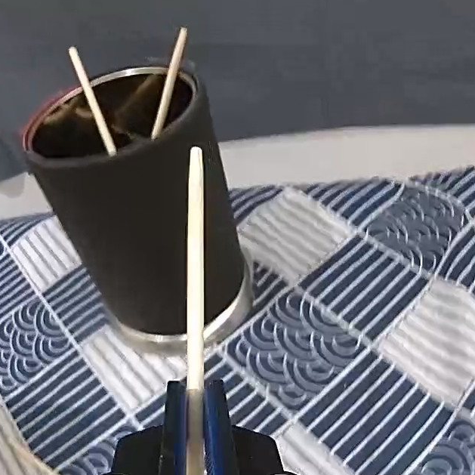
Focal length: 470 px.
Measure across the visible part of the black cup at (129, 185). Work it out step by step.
Actual size ≈ 19.0 cm
Edge pixels: (103, 75), (169, 350)
Size in pixels = √((169 - 103)² + (350 - 75)²) = 283 px
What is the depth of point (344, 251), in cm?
34.4
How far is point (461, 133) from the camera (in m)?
0.391
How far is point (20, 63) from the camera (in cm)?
38.9
